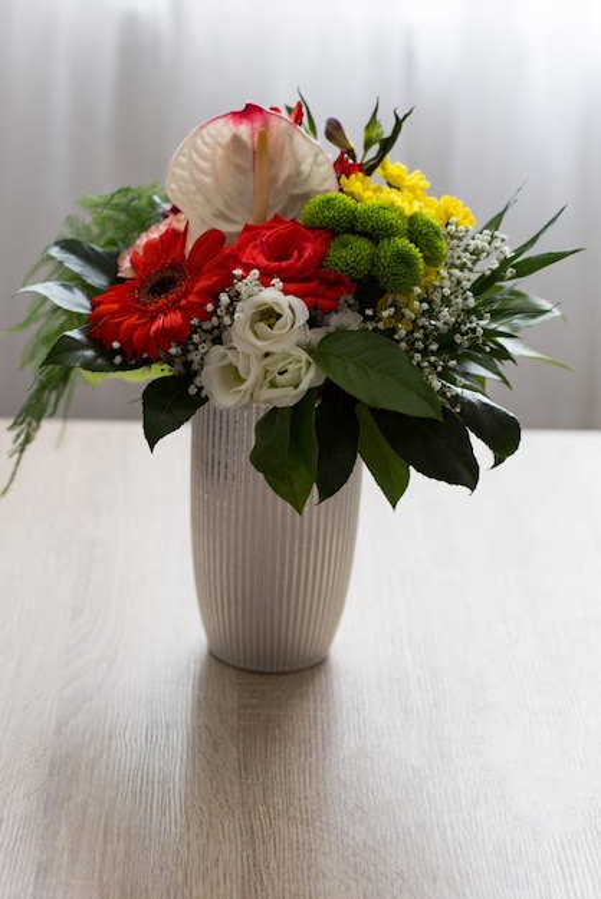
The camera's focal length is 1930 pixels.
Q1. How far into the scene is the red gerbera daisy seen at <163, 295>, counting from the camera? No need to be exact.
A1. 1.4 meters or so.

Q2. At what distance from the camera does the small white flower cluster seen at <444, 306> appear? No need to be exact.
A2. It's 1.4 meters away.

Q3. Looking at this photo, is the green leaf seen at <375, 372> or the point at <472, 625> farther from where the picture was taken?
A3. The point at <472, 625> is further.

Q4. Guess how far the white ceramic vase seen at <263, 553> is from the lens. No need to be exact.
A4. The white ceramic vase seen at <263, 553> sits about 1.5 meters away.

Q5. Please report the distance between the lens and the point at <117, 728>. No need to be exact.
A5. Around 1.4 meters.

Q6. What's the z-distance of the point at <312, 289> from the camera? No need to be exact.
A6. I'd say 1.3 meters.

